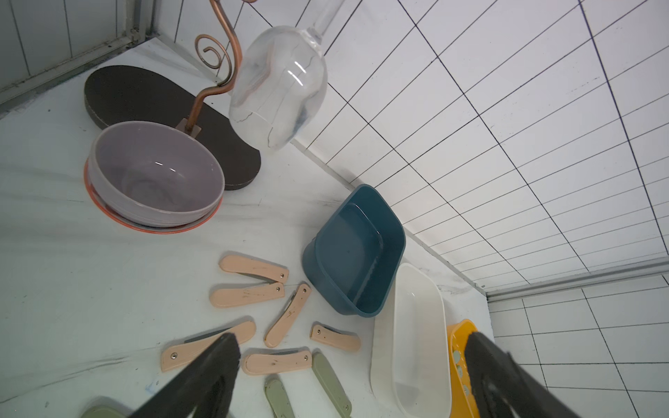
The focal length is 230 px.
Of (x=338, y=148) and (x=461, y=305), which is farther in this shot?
(x=461, y=305)

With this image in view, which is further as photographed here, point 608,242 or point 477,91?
point 608,242

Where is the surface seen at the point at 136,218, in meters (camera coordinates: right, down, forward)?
(-0.198, 0.007, 0.220)

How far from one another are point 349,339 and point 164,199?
0.33 meters

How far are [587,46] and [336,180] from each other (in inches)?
18.52

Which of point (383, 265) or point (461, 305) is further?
point (461, 305)

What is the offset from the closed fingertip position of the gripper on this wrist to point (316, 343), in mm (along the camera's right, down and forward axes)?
(-46, 145, 271)

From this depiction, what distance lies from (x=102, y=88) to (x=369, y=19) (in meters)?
0.37

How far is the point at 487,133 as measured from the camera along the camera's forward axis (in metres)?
0.46

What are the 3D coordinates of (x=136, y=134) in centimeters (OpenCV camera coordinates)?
(-22.3, -7.5, 24.9)

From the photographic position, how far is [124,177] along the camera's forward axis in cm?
24.8

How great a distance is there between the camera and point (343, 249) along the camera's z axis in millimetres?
477

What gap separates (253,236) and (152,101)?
22.2 cm

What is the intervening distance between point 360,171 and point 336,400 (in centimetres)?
41.9

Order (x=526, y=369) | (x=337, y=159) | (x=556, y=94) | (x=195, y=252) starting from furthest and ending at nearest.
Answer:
(x=526, y=369) → (x=337, y=159) → (x=556, y=94) → (x=195, y=252)

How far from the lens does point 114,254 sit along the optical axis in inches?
9.95

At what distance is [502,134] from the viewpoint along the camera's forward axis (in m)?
0.46

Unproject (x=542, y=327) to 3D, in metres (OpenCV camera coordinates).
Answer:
(0.631, 0.353, 0.757)

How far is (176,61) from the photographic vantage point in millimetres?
391

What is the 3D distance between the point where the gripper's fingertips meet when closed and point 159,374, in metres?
0.27

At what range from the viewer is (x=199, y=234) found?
1.033 feet

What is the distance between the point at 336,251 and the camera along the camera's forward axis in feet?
1.52

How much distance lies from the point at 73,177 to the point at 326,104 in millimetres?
370

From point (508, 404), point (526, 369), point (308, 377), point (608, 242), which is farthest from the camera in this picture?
point (526, 369)

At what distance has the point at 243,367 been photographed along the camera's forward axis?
0.947 ft

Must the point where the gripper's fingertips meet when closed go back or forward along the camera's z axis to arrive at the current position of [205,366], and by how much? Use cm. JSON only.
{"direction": "back", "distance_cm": 2.1}

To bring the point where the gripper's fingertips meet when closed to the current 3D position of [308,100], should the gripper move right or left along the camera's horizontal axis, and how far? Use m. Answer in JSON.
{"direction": "left", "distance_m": 0.033}
